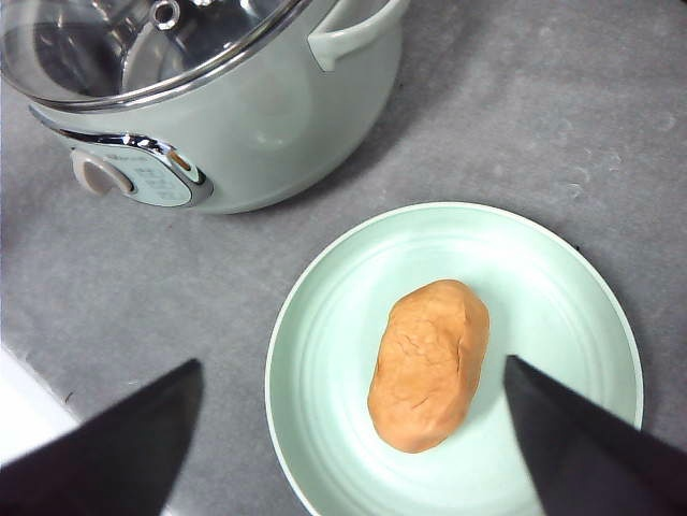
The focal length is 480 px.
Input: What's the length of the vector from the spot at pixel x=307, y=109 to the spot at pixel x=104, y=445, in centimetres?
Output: Approximately 22.7 cm.
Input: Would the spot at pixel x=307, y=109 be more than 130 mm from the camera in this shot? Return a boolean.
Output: True
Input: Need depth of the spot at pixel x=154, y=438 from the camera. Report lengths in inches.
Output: Estimated at 3.9 in.
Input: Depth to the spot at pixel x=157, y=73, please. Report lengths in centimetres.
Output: Its depth is about 39.3 cm.
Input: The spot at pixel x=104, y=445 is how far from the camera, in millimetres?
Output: About 83 mm from the camera.
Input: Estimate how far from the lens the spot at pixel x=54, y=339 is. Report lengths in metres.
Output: I'd say 0.369 m.
